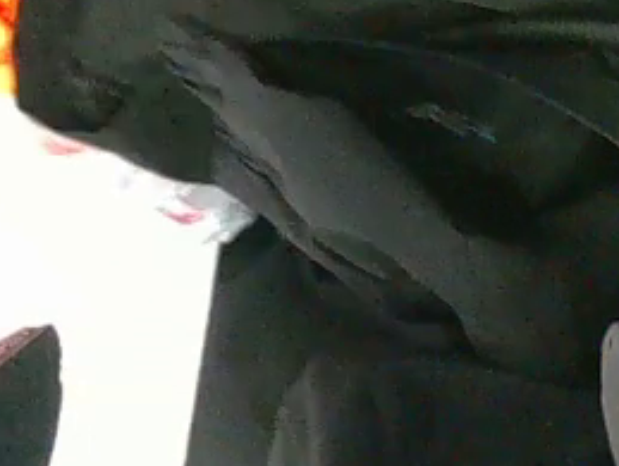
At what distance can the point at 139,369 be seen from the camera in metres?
0.554

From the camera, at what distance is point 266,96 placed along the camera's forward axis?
0.348 meters

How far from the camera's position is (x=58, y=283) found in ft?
1.885

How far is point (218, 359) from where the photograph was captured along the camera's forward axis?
489 mm

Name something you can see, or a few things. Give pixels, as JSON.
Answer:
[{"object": "black garment", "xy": [469, 137]}]

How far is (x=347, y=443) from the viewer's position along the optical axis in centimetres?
33.6

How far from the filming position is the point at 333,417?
1.120ft

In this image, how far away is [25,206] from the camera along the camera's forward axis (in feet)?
1.912
